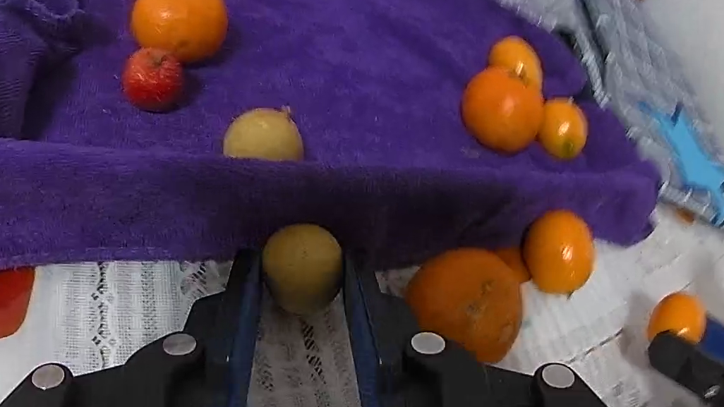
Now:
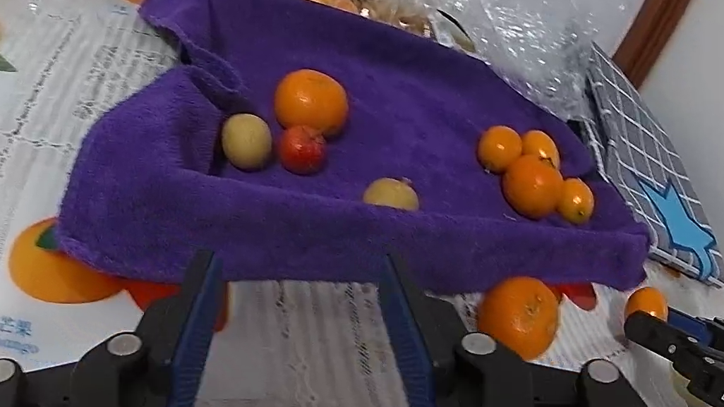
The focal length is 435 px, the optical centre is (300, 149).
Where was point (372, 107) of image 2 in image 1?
[283, 17]
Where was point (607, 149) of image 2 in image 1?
[604, 64]
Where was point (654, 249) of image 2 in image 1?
[665, 189]
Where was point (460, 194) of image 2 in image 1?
[397, 124]
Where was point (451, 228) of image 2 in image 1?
[343, 184]
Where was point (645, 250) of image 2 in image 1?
[654, 194]
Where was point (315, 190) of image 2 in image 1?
[169, 132]
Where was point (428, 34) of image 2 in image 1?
out of view
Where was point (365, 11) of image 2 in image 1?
out of view
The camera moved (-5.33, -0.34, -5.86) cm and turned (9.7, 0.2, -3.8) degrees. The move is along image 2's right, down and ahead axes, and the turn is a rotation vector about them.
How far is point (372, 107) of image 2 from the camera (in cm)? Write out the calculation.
Match in image 1: (283, 17)
Lens distortion: small
Corrected for the turn = (283, 17) rotated by (-9.7, -0.2, 3.8) degrees = (288, 93)
Parallax in x = 288 - 372 = -84 px
Pixels from centre = 288 - 300 = -12 px
Depth = (focal length * move right - pixels from centre * move ahead) / parallax = (435 * (-5.33) - (-12) * (-5.86)) / (-84) = (-2318.55 - 70.32) / (-84) = -2388.87 / (-84) = 28.4 cm
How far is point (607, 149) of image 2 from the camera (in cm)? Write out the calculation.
Match in image 1: (604, 64)
Lens distortion: too large to triangulate
Depth by eye ~ 36.0 cm
